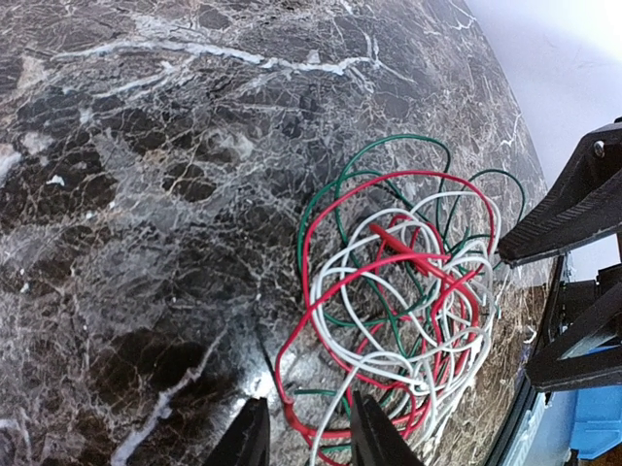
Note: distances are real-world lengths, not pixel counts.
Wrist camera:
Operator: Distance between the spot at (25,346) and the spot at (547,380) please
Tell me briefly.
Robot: roughly 17.9 cm
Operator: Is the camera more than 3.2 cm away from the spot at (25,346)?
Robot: Yes
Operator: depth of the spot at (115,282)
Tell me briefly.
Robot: Roughly 9.4 cm.
